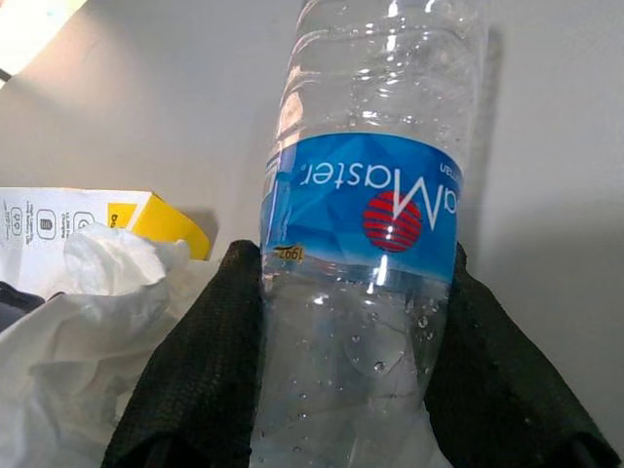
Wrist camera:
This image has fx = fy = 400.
If you stretched a string from the point at x=296, y=429 straight to the point at x=341, y=213, how long would it be, in millimeters?
41 millimeters

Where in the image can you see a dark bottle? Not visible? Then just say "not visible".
not visible

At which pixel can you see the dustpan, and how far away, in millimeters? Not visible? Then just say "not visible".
not visible

Checking: how far is the bottle located at x=367, y=224 from my camera right now, in millimeters? Not visible? Then just say "not visible".
70 millimeters

